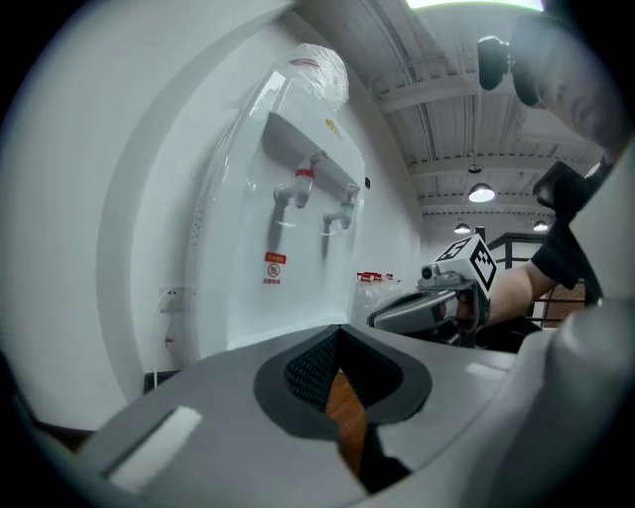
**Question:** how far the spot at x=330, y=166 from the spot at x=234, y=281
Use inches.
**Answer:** Straight line: 9.7 inches.

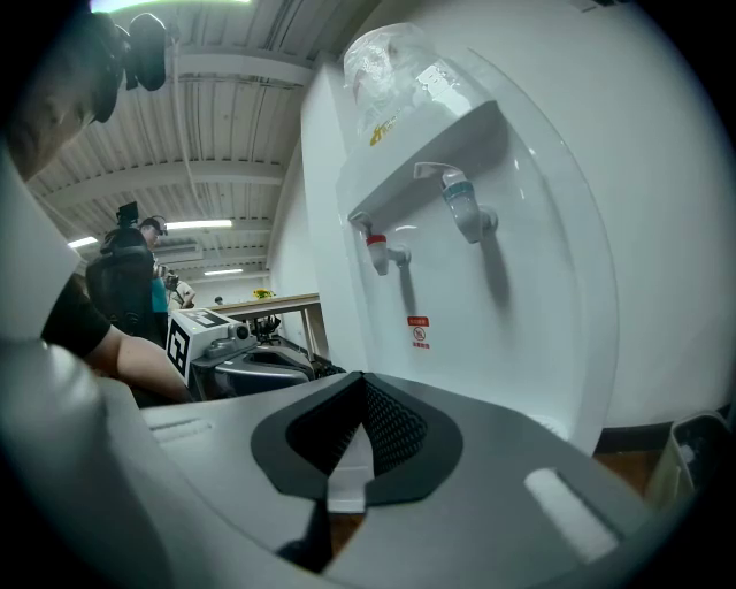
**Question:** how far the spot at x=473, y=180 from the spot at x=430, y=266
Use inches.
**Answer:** Straight line: 4.2 inches.

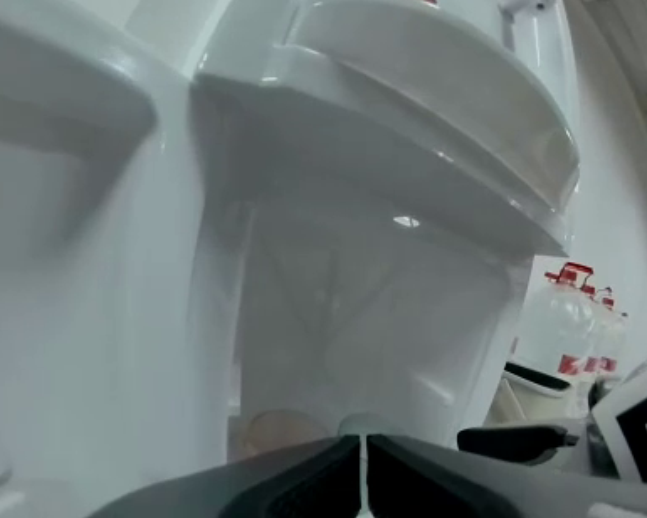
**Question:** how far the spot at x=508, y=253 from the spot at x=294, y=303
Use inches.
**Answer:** Straight line: 9.5 inches.

